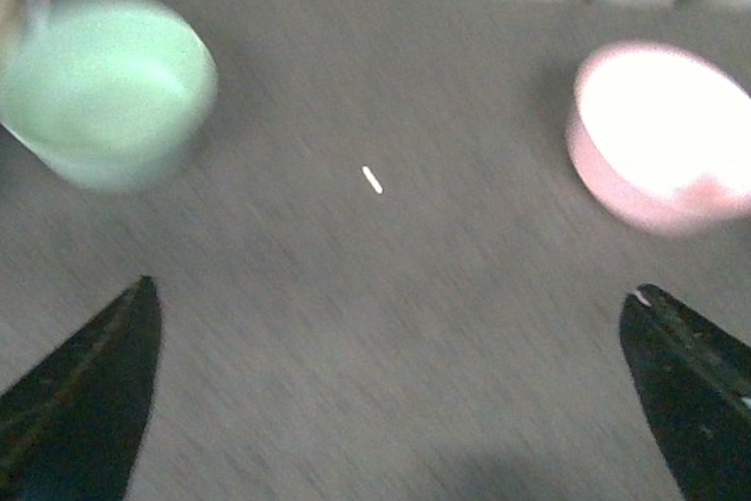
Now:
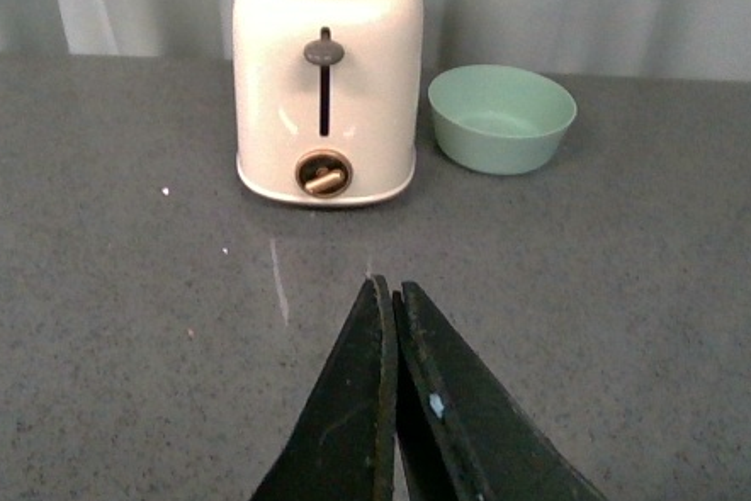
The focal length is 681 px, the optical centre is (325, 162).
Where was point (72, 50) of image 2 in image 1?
out of view
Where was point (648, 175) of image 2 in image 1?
[315, 174]
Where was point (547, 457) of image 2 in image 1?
on the gripper
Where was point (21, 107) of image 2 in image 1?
out of view
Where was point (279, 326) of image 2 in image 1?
out of view
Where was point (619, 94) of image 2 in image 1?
[337, 18]
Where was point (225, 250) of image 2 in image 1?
out of view
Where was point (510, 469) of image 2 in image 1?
on the gripper
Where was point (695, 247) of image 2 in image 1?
[327, 311]
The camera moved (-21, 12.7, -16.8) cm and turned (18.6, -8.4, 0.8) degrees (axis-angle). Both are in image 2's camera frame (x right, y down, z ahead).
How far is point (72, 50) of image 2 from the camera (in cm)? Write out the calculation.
Match in image 1: out of view, so can't triangulate
Depth ≈ 74.5 cm
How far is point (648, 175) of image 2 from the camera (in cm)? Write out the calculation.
Match in image 1: (315, 174)
Lens distortion: small
With the camera's turn undone = (315, 174) rotated by (-18.6, 8.4, -0.8) degrees = (421, 406)
Parallax in y = 406 − 175 = 231 px
Pixels from centre = 406 − 162 = 244 px
Depth = (focal length × move down − pixels from centre × move ahead) ÷ parallax = (681 × 12.7 − 244 × (-16.8)) ÷ 231 = (8648.7 − (-4099.2)) ÷ 231 = 12747.9 ÷ 231 = 55.2 cm
